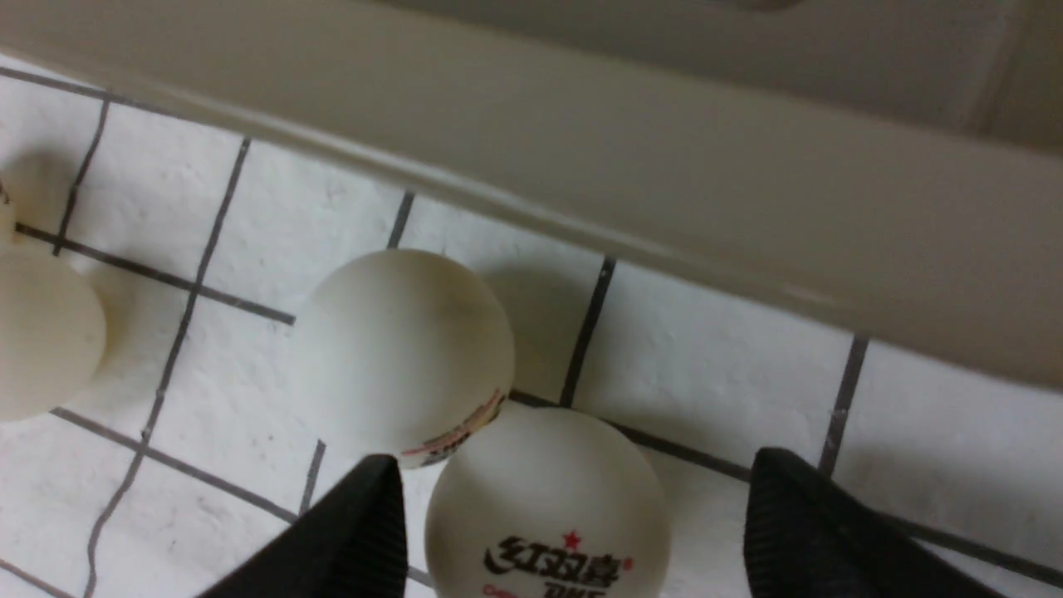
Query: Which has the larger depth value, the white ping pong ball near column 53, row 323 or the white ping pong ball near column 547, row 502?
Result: the white ping pong ball near column 53, row 323
